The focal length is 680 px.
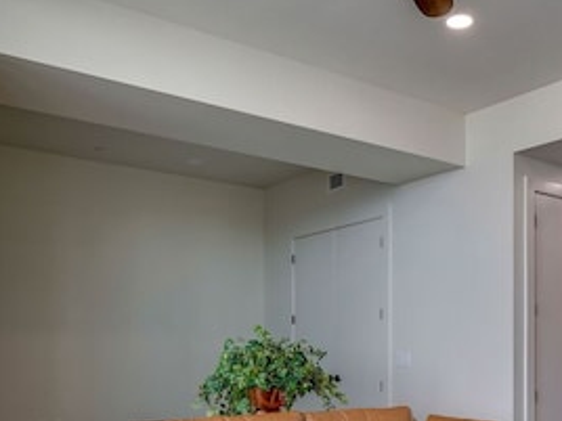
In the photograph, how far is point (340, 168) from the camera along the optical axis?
17.2 feet

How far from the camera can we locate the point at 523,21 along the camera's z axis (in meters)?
3.64

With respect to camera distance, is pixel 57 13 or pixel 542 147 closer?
pixel 57 13

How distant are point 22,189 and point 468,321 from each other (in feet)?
13.9

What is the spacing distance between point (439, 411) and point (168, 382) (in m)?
3.15

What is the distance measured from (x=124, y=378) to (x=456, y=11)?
4871 mm

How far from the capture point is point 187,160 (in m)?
6.83

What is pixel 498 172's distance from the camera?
476 cm

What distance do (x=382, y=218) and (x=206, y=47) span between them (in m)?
2.40

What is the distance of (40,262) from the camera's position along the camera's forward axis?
669 cm

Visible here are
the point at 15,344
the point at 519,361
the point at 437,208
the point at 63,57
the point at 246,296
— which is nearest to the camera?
the point at 63,57

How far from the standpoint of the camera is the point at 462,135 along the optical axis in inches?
201

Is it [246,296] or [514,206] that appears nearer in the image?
[514,206]

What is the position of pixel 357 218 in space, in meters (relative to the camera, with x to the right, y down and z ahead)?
(0.72, 0.09, 6.25)

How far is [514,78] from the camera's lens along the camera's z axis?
4.38m

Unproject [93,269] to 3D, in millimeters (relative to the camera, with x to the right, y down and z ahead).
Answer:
(-1757, 607, 6926)

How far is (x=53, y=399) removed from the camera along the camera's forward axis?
6.51 metres

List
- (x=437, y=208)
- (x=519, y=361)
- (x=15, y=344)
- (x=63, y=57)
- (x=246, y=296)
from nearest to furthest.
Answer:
1. (x=63, y=57)
2. (x=519, y=361)
3. (x=437, y=208)
4. (x=15, y=344)
5. (x=246, y=296)

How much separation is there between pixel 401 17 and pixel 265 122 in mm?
1049

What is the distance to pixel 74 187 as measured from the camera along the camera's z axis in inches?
274

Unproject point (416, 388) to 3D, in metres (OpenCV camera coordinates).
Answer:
(1.09, 1.44, 5.26)

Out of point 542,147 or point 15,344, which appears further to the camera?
point 15,344

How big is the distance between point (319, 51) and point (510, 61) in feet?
3.76
